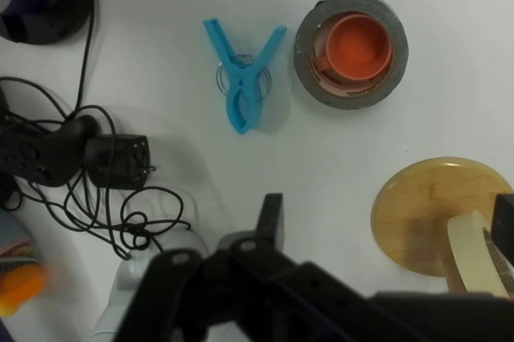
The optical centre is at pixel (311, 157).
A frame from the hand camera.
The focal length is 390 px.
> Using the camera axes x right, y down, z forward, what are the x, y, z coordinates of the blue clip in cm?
(-6.9, -8.5, 39.3)
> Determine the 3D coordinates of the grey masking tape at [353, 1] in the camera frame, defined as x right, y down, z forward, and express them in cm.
(3.5, -12.8, 32.1)
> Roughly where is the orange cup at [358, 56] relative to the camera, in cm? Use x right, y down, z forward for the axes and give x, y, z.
(4.6, -9.8, 38.2)
